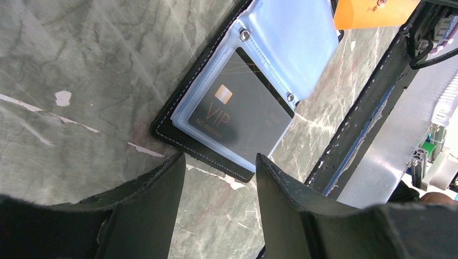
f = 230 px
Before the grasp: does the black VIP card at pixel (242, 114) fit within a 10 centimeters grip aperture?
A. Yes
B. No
A.
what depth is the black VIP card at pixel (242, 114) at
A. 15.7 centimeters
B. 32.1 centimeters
A.
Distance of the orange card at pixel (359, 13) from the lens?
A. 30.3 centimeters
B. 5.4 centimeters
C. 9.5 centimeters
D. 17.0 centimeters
D.
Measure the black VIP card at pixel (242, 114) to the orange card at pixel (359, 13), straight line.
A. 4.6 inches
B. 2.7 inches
A.
